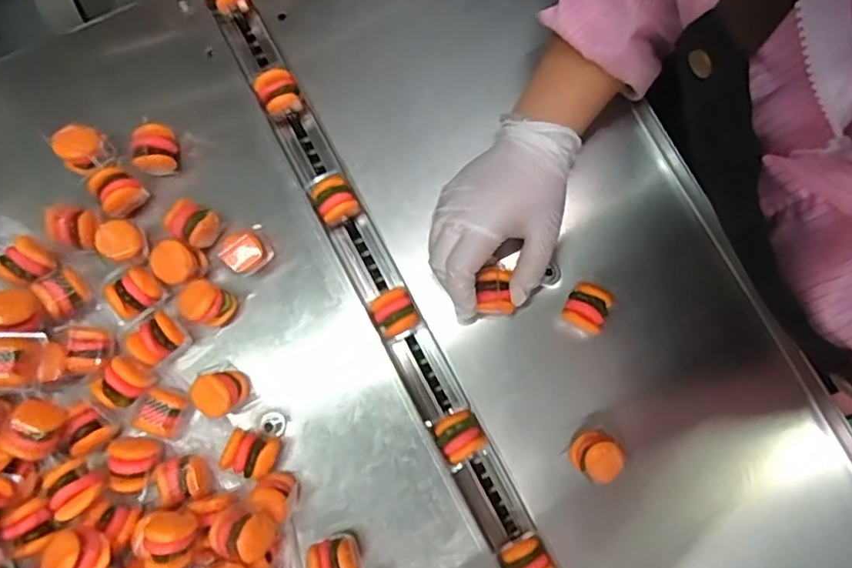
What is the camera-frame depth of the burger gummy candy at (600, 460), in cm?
42.3
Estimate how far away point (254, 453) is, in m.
0.41
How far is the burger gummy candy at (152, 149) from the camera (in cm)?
45.4
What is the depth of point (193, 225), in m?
0.43
